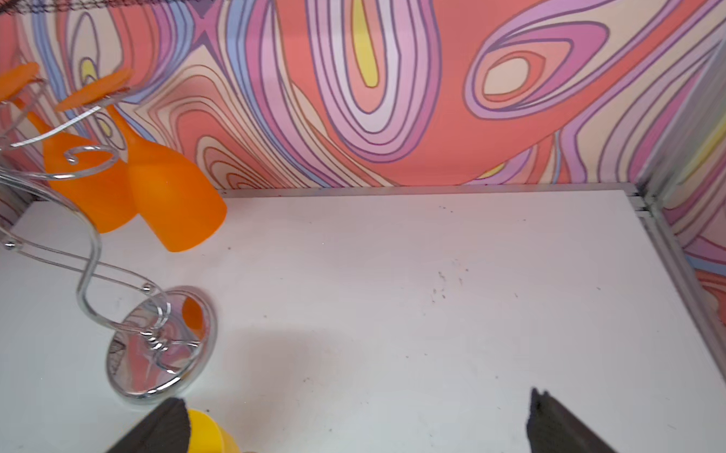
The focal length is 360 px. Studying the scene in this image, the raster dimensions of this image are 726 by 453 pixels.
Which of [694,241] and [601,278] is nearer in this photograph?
[601,278]

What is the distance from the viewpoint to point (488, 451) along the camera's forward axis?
408 mm

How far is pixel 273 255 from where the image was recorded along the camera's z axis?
592 mm

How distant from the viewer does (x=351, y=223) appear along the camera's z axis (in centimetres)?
61.6

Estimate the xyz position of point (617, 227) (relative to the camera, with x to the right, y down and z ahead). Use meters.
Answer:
(0.385, 0.001, 0.562)

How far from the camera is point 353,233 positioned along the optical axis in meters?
0.603

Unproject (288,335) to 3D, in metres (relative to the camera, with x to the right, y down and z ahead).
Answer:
(-0.104, 0.140, 0.508)

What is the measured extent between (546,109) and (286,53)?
395 millimetres

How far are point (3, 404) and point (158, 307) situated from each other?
0.744 ft

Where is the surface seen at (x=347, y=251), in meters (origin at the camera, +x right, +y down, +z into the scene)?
(-0.026, 0.037, 0.582)

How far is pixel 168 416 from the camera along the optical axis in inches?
3.43

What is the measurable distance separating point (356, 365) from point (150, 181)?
317 millimetres

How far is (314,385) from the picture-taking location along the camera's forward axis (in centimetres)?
46.4

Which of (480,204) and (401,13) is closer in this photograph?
(401,13)

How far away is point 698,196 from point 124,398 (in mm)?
842

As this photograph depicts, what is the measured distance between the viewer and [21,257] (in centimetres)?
64.2

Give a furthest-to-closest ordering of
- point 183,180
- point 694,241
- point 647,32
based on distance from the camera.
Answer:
point 694,241 > point 647,32 > point 183,180

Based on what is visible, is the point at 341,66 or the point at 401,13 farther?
the point at 341,66

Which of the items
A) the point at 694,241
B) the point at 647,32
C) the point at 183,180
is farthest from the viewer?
the point at 694,241

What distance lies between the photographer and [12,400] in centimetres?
48.9

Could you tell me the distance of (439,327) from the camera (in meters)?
0.495

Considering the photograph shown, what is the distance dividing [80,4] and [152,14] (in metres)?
0.101

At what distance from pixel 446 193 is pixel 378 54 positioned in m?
0.250
